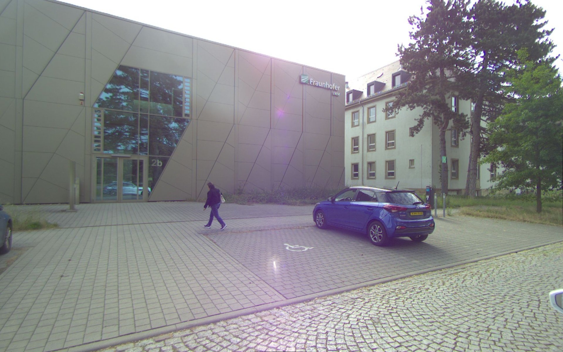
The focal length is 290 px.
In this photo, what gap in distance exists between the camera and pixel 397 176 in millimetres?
33458

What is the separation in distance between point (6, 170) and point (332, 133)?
20032mm

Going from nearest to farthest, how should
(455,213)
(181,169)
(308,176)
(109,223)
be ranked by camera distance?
(109,223) < (455,213) < (181,169) < (308,176)

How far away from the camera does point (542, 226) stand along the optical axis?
10.8 m

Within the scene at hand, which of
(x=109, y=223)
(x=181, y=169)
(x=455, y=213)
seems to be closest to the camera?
(x=109, y=223)

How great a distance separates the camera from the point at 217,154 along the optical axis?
61.4ft

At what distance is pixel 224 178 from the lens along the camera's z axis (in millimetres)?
18939

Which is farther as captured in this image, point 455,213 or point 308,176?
point 308,176

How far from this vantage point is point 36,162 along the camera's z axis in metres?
14.2

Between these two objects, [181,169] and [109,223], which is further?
[181,169]

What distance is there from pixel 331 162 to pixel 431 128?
551 inches

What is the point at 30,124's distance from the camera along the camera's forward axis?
1405cm

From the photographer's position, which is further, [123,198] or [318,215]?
[123,198]

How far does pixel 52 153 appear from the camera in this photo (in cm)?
1446

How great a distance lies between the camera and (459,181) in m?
32.9

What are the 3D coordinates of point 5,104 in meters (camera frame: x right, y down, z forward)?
(-13.13, -3.31, 13.62)

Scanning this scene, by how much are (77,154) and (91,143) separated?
850 mm

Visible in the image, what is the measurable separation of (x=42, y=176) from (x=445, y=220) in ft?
61.8

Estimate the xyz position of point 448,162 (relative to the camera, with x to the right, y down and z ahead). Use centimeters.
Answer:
(1812, -170, 3174)

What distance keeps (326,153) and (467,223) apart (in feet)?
43.4

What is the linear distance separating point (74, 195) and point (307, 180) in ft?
48.1

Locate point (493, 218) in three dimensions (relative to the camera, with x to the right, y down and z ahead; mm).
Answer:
(9314, 1694, 12784)

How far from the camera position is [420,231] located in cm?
756
